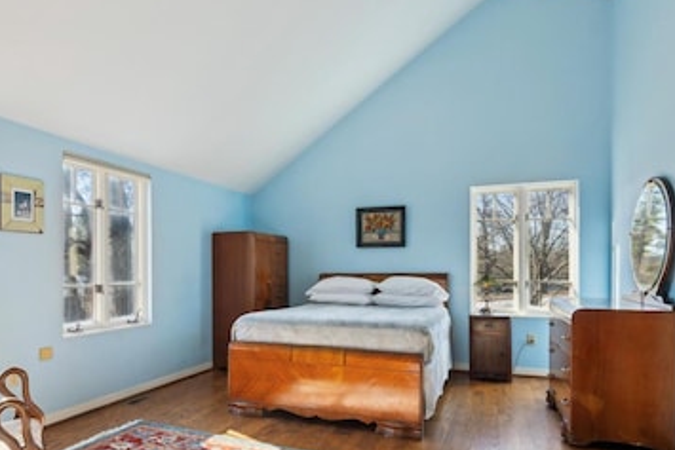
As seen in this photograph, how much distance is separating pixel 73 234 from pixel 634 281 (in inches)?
177

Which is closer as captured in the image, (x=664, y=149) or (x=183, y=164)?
(x=664, y=149)

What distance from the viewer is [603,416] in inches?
124

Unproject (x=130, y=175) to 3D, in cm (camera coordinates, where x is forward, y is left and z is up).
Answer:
(420, 192, 44)

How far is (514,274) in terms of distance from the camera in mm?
5331

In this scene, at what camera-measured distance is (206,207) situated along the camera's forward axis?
5.34 m

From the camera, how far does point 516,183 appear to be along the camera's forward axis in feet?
17.7

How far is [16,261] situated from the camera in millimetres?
3044

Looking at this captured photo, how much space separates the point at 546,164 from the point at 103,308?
4.60 meters

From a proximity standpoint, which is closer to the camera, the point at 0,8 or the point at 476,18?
the point at 0,8

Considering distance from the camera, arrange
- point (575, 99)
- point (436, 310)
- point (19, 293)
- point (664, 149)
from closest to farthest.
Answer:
point (19, 293) → point (664, 149) → point (436, 310) → point (575, 99)

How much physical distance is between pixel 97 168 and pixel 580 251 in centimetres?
468

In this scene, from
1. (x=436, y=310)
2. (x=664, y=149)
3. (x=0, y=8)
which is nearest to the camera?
(x=0, y=8)

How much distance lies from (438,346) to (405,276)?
1.71 metres

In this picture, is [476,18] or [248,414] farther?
[476,18]

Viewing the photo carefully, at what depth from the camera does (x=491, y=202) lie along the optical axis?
548cm

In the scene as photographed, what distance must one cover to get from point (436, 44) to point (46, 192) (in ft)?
14.6

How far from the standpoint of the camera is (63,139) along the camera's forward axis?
351 cm

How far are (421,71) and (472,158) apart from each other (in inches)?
46.7

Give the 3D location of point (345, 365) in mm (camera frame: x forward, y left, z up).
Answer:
(3354, -32, -1011)

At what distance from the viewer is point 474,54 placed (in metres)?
5.68

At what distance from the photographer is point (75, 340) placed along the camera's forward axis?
3.43 meters

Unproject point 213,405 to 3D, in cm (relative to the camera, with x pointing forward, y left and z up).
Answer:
(372, 103, -150)
